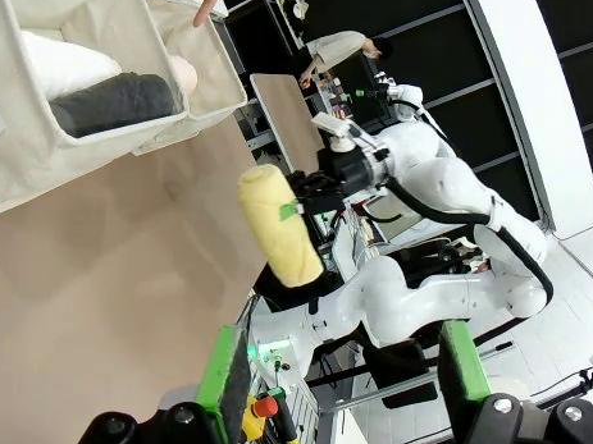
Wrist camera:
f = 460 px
How far into the scene is the white towel seen at x=64, y=65, counting from the camera?
0.44 meters
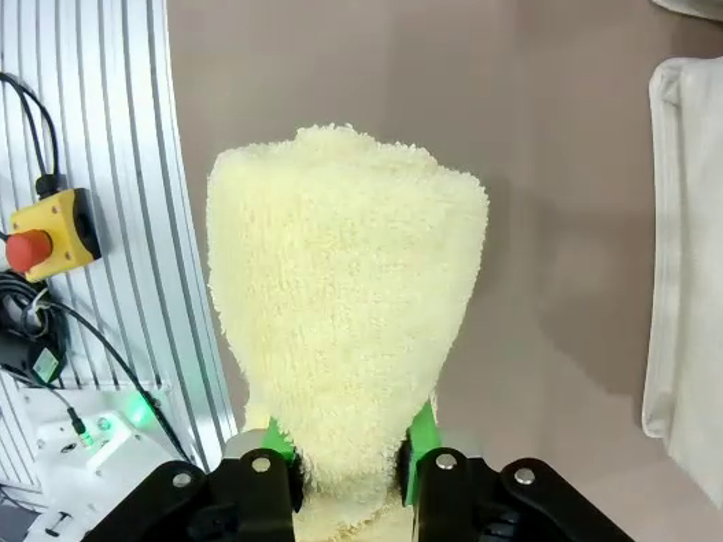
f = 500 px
How far into the scene is the basket wall seen at x=709, y=288, counting from the camera?
0.24 meters
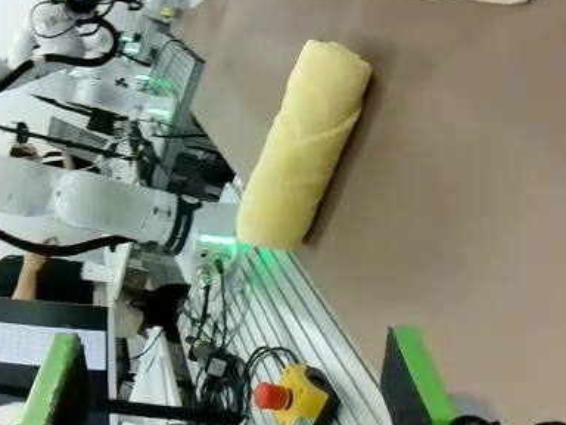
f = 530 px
How far into the scene is the surface at x=224, y=261, counting from the camera?
1.09 meters
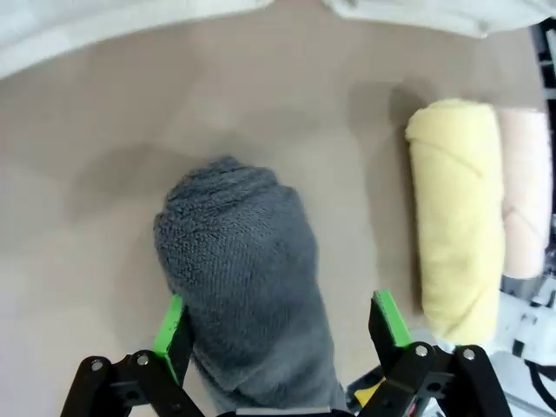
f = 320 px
How far into the scene is the surface at x=253, y=282, counting from the camera?
0.13 meters
